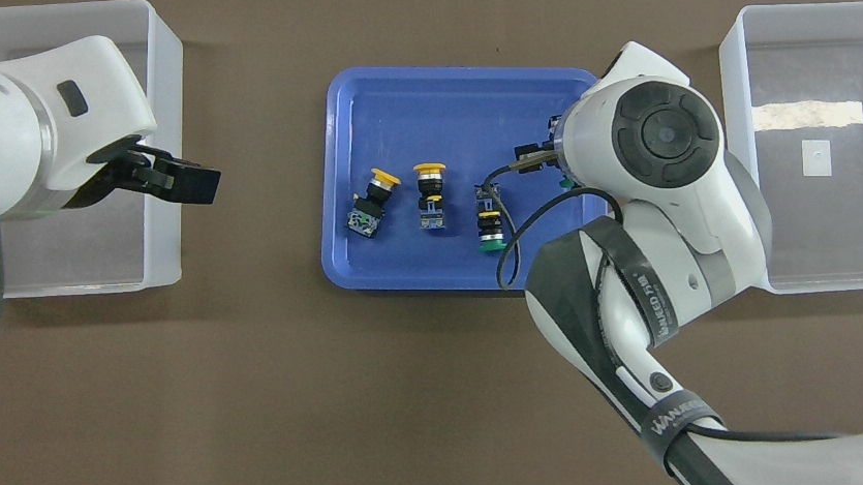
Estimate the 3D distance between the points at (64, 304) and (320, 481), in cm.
37.5
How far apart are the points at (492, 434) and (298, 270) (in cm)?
30.6
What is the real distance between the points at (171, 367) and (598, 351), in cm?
59.5
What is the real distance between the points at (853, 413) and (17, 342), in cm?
100.3
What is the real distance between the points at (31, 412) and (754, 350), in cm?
85.6
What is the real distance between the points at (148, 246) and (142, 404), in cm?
20.5
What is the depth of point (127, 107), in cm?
42.2
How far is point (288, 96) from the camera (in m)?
0.892
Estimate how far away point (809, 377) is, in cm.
85.3
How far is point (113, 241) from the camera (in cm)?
85.6
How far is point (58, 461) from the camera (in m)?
0.819
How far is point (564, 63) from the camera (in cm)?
89.6
